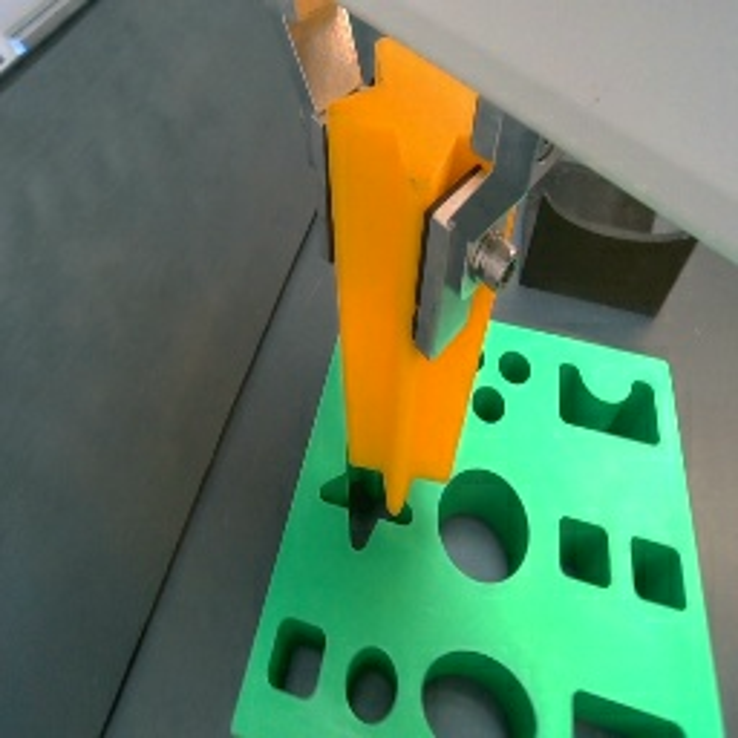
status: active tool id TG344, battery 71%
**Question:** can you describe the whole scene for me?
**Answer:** a gripper with metal jaws is holding a long orange piece with a star-like shape above a green board. the board has lots of cutouts, including circles, rounded rectangles and a star. it sits on a dark grey surface, with a dark curved block behind it.

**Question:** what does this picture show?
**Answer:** a gripper holding an orange star-shaped piece over a green board full of differently shaped holes.

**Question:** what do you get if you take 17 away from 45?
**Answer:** 28

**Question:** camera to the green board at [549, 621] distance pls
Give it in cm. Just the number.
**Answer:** 23.7

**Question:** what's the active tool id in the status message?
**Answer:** it's TG344

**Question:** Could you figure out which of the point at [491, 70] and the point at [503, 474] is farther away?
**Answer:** point at [503, 474]

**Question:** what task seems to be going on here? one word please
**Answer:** insertion

